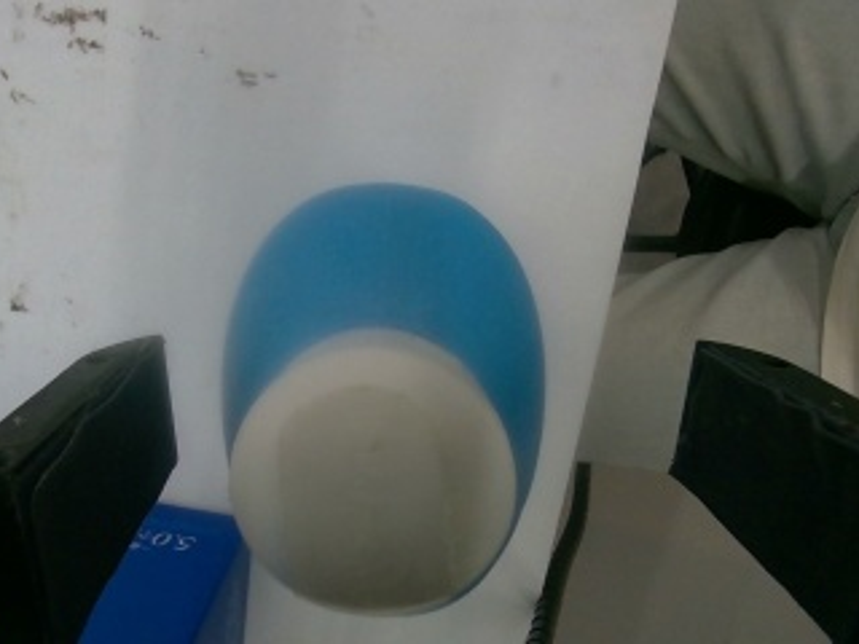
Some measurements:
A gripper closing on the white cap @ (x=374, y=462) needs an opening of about 3 cm.
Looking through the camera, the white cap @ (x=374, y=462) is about 6 cm away.
